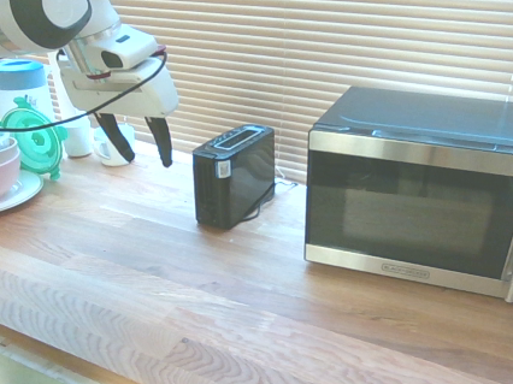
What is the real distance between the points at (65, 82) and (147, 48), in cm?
18.0
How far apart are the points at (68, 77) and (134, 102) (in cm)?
12.5
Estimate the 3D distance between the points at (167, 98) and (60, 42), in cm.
15.0
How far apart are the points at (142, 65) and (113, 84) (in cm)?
7.3
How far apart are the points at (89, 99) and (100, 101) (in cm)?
2.3
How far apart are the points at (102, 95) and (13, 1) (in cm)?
20.6
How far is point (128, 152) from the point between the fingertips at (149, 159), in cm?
4.2
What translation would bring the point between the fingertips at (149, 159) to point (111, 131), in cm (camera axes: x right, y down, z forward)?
-5.6, -4.1, -2.0
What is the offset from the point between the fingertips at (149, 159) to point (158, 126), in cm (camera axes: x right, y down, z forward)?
3.4, -3.7, -7.7
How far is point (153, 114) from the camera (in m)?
0.681
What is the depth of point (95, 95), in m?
0.713
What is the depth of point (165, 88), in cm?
65.6
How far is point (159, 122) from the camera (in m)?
0.708
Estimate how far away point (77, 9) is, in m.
0.556
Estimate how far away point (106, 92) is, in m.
0.695
